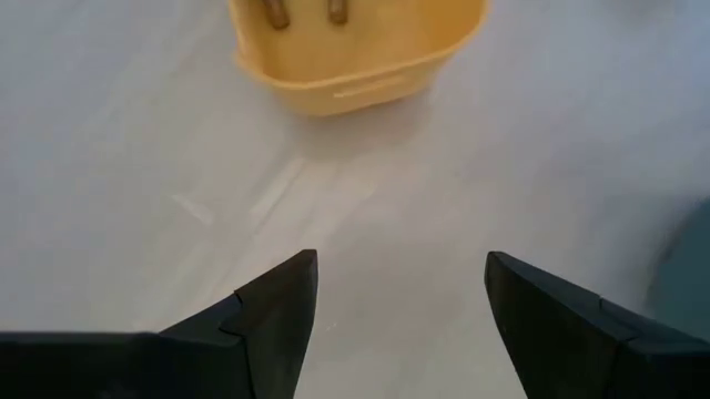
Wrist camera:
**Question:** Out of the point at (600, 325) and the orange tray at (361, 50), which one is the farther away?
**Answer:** The orange tray at (361, 50).

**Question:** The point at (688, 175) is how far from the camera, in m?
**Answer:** 0.192m.

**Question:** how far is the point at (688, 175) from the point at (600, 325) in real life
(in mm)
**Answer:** 192mm.

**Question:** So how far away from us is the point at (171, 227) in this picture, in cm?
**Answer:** 18.6cm.

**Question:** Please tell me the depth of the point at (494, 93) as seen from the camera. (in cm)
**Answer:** 19.5cm.

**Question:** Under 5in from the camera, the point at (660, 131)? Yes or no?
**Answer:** No.

